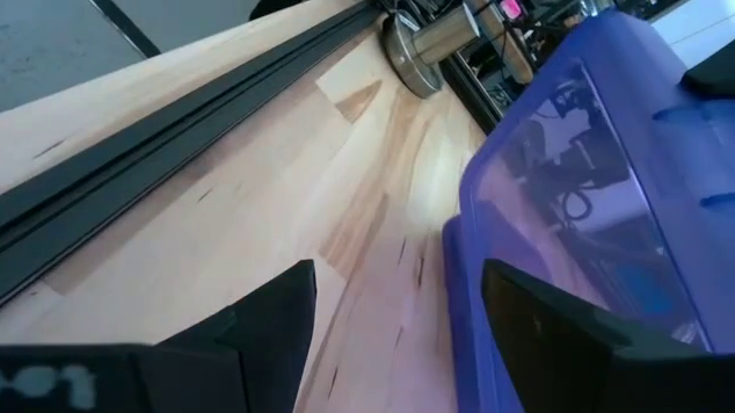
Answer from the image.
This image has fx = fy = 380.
[INFO] estimated 3D distance, the point at [582, 346] to the point at [59, 95]: 17.2 cm.
[INFO] depth to the point at [580, 138]: 16.5 cm.
[INFO] camera range to the point at [222, 255]: 15.1 cm.
[INFO] camera range to the point at [311, 164]: 22.2 cm.
[INFO] farther one between the point at [35, 145] and the point at [582, 346]: The point at [35, 145].
[INFO] the point at [222, 255] ↔ the point at [311, 164] distance: 8.7 cm.
[INFO] distance the point at [449, 20] to the point at [35, 145]: 36.5 cm.
